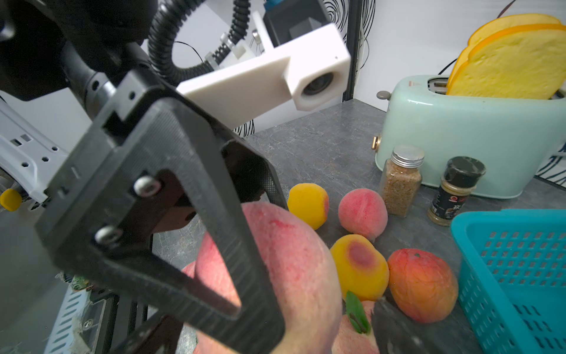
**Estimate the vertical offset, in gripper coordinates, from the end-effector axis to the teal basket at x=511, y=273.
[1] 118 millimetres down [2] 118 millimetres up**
1

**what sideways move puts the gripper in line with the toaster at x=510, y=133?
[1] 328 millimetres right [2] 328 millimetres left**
1

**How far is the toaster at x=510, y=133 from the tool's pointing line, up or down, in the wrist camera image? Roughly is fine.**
13 millimetres up

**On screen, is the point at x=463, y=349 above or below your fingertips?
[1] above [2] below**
2

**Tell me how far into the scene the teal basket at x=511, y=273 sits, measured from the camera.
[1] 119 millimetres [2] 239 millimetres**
2

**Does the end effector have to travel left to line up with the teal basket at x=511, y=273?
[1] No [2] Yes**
1

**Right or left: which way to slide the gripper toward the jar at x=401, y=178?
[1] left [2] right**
2

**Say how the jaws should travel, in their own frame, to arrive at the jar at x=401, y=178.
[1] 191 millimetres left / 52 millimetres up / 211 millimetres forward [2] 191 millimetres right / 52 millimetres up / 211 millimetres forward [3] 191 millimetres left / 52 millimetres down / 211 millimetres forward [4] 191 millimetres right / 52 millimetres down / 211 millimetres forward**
4

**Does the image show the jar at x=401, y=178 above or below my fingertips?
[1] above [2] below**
1

